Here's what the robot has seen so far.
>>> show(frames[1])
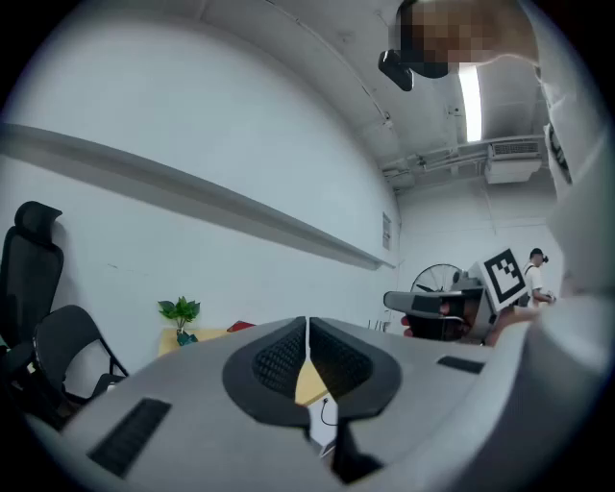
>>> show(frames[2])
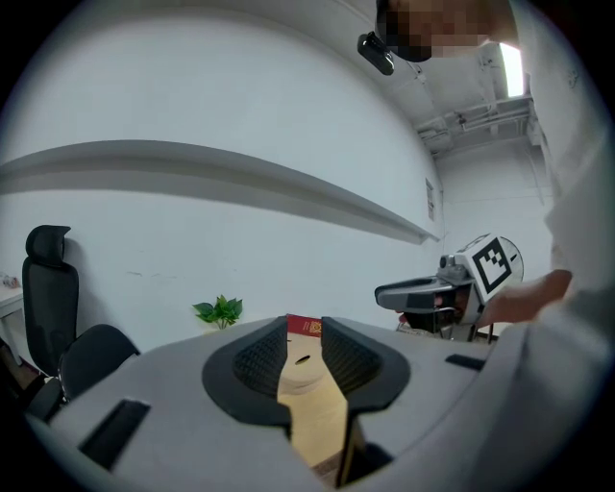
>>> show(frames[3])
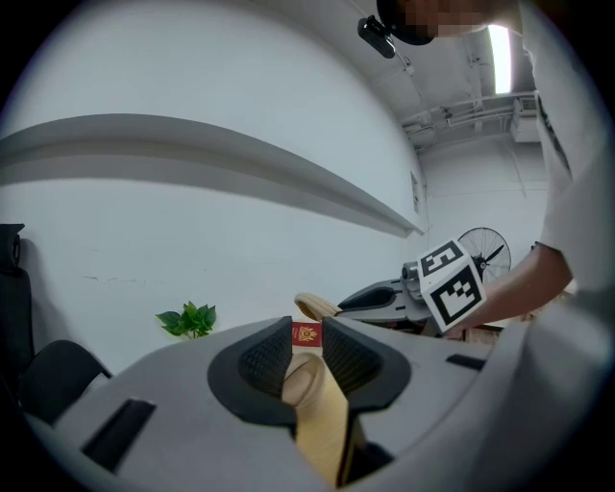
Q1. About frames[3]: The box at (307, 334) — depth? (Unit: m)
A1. about 0.53m

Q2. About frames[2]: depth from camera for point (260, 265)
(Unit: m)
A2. about 0.68m

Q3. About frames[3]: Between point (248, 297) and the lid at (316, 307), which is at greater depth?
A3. point (248, 297)

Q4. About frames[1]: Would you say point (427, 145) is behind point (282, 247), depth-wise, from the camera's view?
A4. yep

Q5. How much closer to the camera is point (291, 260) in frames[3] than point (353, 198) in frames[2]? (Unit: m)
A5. 0.16m

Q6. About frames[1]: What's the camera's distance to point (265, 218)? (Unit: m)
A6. about 0.96m

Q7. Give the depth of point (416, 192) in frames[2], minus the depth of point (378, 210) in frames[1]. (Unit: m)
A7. -0.65m

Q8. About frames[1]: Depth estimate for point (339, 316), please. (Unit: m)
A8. about 1.50m

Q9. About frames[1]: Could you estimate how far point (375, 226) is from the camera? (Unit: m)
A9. about 1.88m

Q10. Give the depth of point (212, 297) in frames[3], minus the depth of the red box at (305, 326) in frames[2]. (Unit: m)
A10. -0.16m

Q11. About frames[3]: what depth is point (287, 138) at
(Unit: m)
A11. about 0.49m

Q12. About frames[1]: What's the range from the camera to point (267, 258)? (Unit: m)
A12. about 0.96m

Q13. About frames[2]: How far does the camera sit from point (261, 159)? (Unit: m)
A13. about 0.51m

